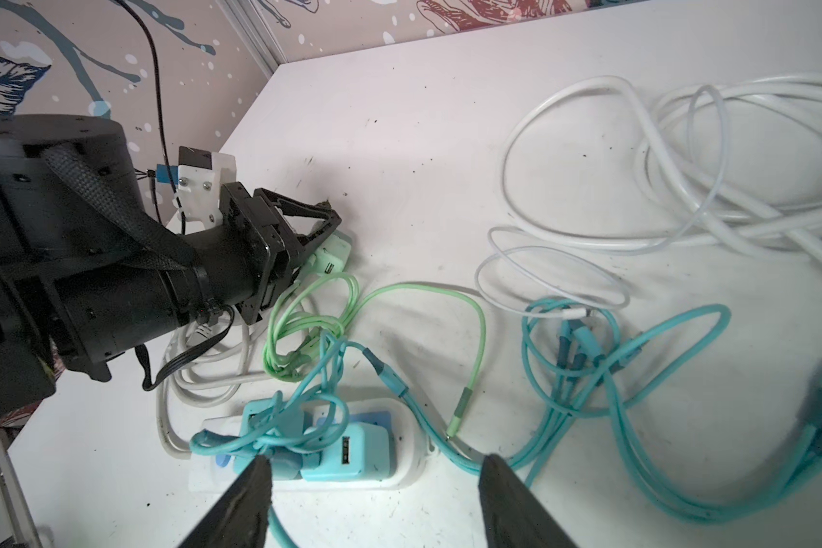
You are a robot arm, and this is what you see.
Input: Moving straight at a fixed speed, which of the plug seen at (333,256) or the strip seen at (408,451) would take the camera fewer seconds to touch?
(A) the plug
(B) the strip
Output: (B) the strip
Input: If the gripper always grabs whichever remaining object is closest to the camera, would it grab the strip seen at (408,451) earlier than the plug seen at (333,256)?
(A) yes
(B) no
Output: (A) yes
